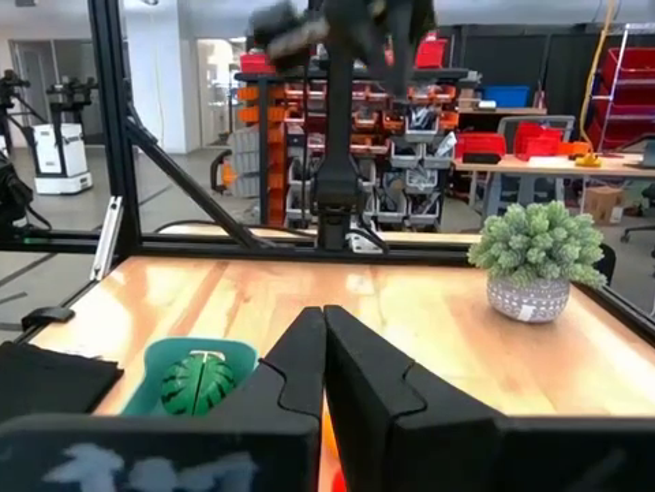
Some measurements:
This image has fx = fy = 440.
1. What lateral offset do the fingertips have to make up to be aligned with the teal container near (168, 350)?
(A) right: 11.0 centimeters (B) left: 11.0 centimeters
B
2. Does the robot need to move its hand up or down, as its camera sees things, to point at the teal container near (168, 350)?
(A) down (B) up
A
3. What is the depth value of the teal container near (168, 350)?
(A) 40.2 centimeters (B) 19.7 centimeters
A
